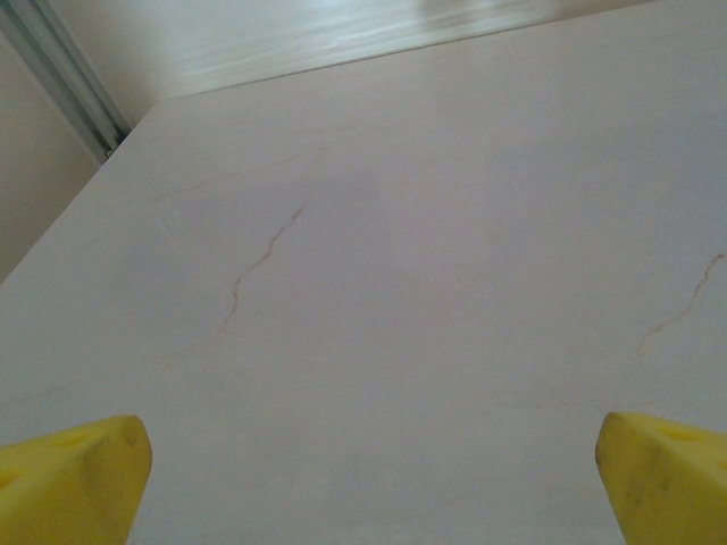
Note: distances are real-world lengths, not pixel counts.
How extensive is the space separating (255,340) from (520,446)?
0.406 feet

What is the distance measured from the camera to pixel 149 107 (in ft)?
1.539

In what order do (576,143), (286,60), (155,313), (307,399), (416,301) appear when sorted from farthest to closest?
1. (286,60)
2. (576,143)
3. (155,313)
4. (416,301)
5. (307,399)

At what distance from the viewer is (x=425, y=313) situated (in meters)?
0.199

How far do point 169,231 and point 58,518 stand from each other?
24.6 cm

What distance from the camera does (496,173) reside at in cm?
25.7

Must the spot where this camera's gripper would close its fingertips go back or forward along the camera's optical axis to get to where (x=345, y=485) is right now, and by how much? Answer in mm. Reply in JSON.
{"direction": "forward", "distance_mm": 62}

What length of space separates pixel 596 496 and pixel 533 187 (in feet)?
0.515

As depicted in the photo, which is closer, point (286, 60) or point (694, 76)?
point (694, 76)

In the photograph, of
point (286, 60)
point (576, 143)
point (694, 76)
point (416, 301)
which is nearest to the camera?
point (416, 301)

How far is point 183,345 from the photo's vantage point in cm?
21.9

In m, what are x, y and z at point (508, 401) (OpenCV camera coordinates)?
(0.053, 0.047, 0.163)

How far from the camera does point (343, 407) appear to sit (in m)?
0.176

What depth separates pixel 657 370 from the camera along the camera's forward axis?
0.158 meters

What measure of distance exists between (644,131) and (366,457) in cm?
23.7

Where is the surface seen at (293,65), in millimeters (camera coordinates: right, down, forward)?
(-68, -200, 431)

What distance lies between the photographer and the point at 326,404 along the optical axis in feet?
0.586

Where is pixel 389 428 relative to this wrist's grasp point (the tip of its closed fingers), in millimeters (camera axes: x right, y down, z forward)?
(8, 23, 72)

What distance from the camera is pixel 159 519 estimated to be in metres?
0.161

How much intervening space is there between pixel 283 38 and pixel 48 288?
11.53 inches

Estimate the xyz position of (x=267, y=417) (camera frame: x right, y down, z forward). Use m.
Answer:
(-0.039, 0.059, 0.180)

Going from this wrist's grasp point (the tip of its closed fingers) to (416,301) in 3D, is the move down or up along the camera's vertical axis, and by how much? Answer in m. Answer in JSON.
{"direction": "up", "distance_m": 0.021}

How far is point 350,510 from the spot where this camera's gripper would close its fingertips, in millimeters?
72

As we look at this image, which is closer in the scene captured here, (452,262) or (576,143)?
(452,262)

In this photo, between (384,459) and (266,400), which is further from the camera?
(266,400)

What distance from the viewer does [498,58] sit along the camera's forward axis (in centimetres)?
35.9

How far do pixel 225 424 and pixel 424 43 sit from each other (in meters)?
0.374
